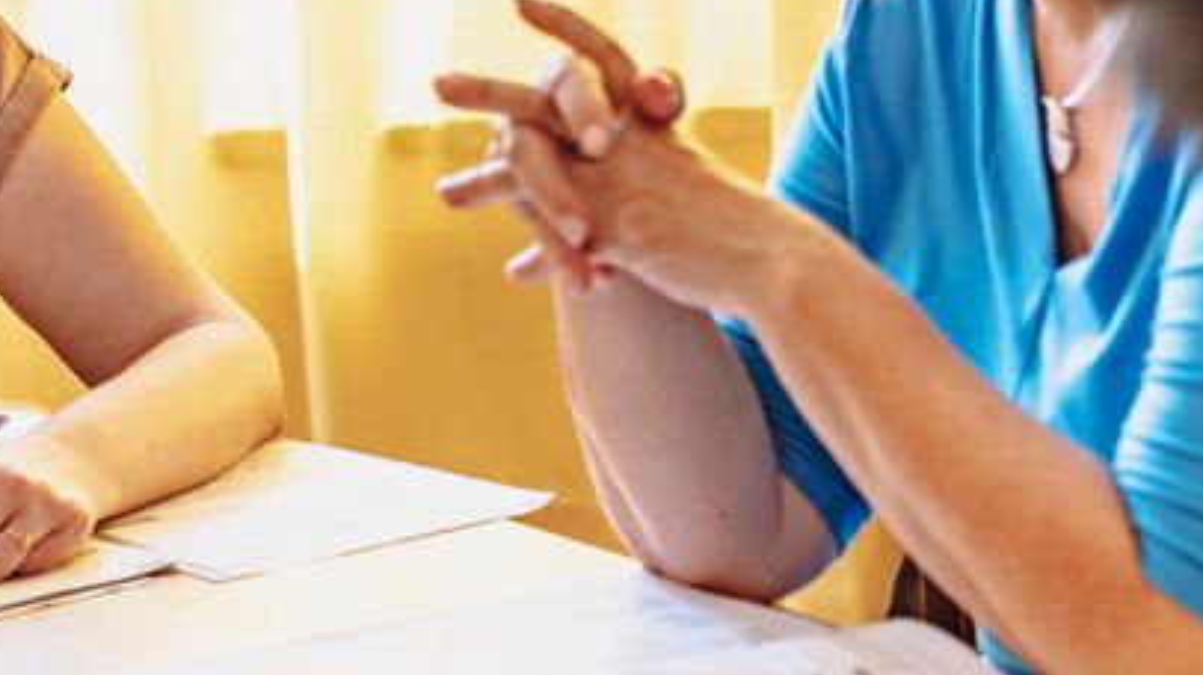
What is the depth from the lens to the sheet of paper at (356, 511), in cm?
186.3
